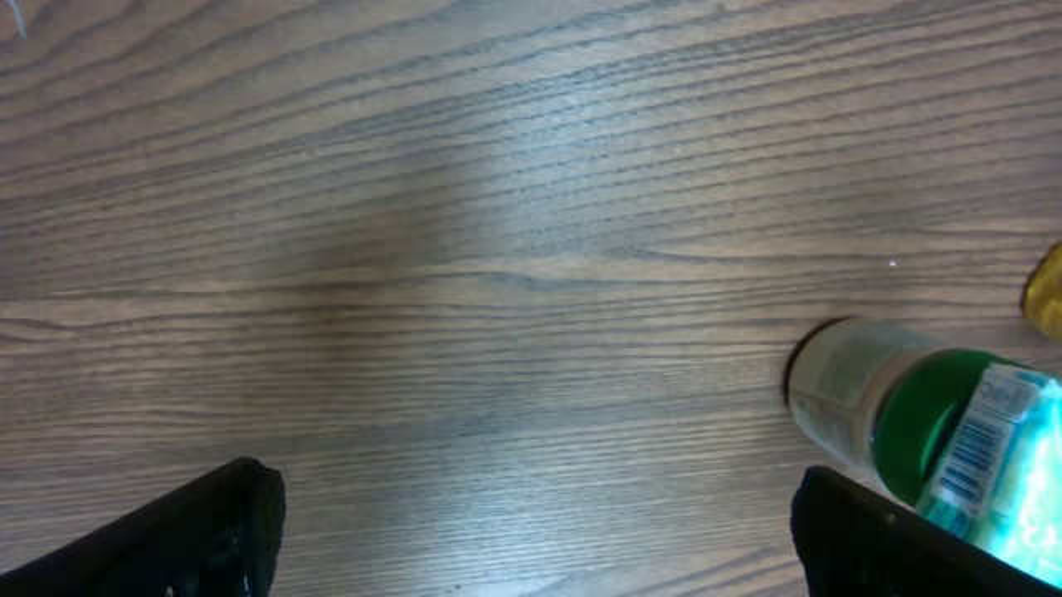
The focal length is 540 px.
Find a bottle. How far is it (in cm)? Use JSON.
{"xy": [880, 382], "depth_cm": 20.9}
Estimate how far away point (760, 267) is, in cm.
25.3
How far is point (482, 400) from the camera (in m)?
0.251
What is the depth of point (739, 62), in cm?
23.4
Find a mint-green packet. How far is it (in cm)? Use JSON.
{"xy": [989, 499], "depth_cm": 16.2}
